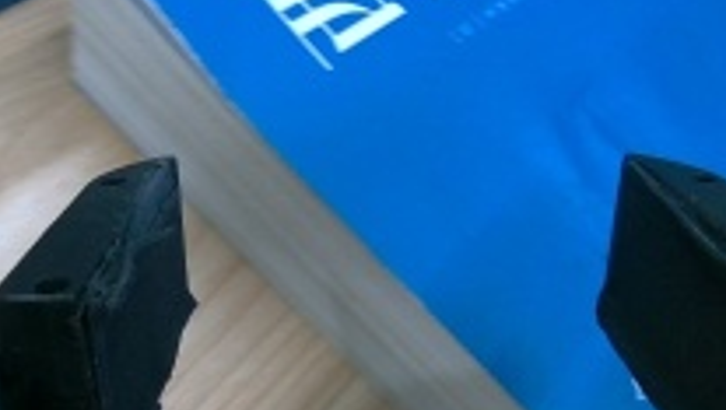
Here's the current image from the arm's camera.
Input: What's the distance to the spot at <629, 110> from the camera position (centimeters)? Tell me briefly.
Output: The depth of the spot at <629, 110> is 16.1 cm.
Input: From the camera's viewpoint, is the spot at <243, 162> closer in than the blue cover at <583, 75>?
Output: yep
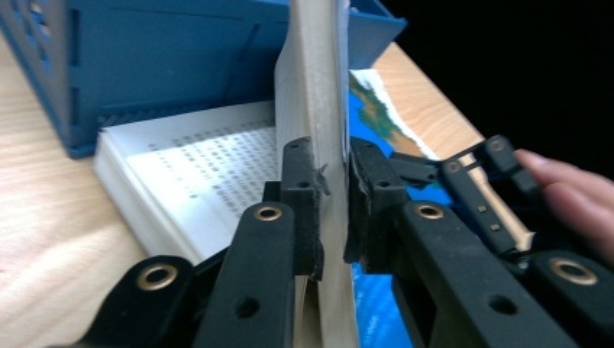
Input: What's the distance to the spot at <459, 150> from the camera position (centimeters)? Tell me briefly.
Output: The depth of the spot at <459, 150> is 41.8 cm.
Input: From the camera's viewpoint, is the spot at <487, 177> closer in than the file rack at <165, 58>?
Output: nope
